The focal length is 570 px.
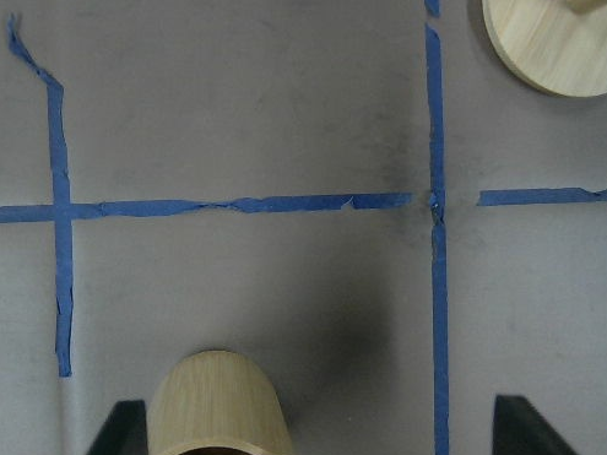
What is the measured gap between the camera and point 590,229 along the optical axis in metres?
0.389

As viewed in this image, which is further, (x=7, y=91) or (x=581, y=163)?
(x=581, y=163)

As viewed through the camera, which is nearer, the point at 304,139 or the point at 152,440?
the point at 152,440

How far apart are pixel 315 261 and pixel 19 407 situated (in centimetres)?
20.2

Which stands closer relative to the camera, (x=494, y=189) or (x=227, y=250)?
(x=227, y=250)

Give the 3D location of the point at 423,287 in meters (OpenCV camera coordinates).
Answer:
(0.078, 0.039, 0.375)

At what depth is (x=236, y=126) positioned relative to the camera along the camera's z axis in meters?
0.349

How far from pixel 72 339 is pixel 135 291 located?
0.156ft

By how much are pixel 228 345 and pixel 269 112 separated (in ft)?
0.488

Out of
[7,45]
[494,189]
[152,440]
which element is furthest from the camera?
[494,189]

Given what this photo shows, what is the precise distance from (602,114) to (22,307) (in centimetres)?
39.3

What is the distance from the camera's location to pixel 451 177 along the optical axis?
37.2 centimetres

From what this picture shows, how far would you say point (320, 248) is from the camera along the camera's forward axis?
36.3cm

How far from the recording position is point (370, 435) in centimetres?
37.6

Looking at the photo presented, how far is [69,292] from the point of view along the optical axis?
1.123ft

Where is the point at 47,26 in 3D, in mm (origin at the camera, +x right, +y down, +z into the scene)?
(-153, -120, 328)

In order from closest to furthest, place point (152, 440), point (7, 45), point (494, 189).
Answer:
point (152, 440)
point (7, 45)
point (494, 189)

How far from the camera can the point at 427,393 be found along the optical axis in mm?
380

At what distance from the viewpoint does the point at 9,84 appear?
327 mm

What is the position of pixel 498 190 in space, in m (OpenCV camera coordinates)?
(0.128, -0.024, 0.377)

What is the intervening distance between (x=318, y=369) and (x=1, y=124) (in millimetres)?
246

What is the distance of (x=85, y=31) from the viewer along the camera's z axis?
33.1cm

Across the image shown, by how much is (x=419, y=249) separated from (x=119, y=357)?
0.662 feet
